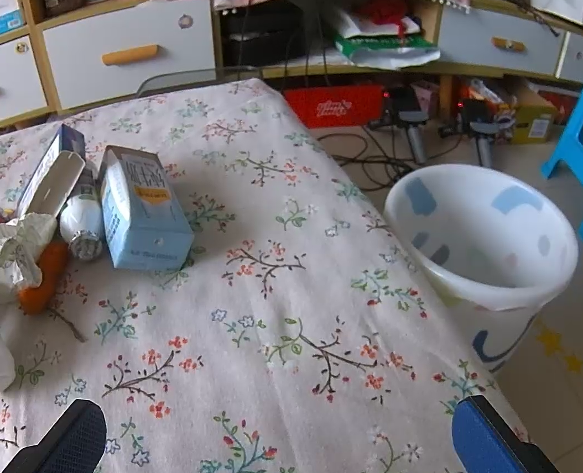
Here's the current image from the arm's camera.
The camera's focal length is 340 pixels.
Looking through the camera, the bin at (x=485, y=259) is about 16.4 in away.
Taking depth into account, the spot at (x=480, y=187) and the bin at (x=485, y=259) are 3.4 in apart.
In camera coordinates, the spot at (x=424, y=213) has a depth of 16.3 in.
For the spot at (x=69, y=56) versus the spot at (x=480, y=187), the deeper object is the spot at (x=69, y=56).
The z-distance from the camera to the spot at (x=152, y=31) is 29.2 in.
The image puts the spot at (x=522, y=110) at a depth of 37.9 in.
